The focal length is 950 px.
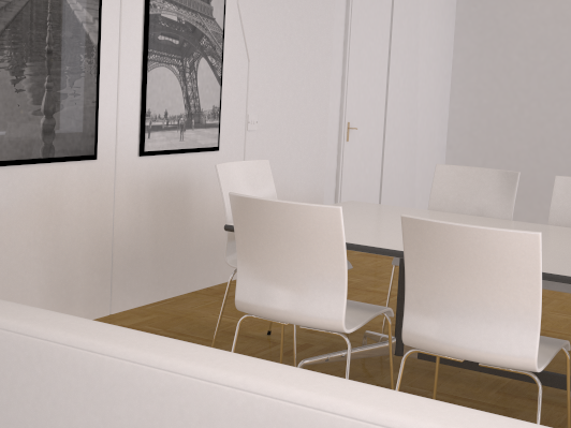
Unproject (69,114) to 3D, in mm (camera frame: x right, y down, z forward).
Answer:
(-1099, -508, 4803)

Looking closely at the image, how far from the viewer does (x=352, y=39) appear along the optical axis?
7737 mm

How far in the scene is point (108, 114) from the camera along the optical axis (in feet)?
16.7

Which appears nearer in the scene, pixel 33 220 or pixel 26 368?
pixel 26 368

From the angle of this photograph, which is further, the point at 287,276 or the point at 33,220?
the point at 33,220

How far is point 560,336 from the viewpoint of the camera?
5.39 m

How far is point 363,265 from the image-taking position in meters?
7.10

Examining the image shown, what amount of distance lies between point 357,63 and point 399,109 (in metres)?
1.04

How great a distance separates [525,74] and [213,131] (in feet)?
15.0

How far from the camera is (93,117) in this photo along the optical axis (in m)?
4.96

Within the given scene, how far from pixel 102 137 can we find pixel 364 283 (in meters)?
2.25

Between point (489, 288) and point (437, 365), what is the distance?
70 cm

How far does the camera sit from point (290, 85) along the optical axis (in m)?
6.69

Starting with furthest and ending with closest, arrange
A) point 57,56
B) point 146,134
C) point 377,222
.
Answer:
point 146,134
point 57,56
point 377,222

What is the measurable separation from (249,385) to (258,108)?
485 cm

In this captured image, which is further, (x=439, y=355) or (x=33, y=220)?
(x=33, y=220)

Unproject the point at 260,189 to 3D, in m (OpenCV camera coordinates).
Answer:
(-0.13, -0.13, 4.84)

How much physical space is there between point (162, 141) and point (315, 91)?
1.85 m

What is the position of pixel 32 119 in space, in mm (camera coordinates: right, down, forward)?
(-1229, -460, 4593)

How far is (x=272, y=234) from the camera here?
3.50 m

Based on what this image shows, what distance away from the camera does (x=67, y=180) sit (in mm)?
4873

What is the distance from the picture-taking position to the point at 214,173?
6.01 metres

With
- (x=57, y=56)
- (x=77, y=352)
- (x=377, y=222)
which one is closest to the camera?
(x=77, y=352)
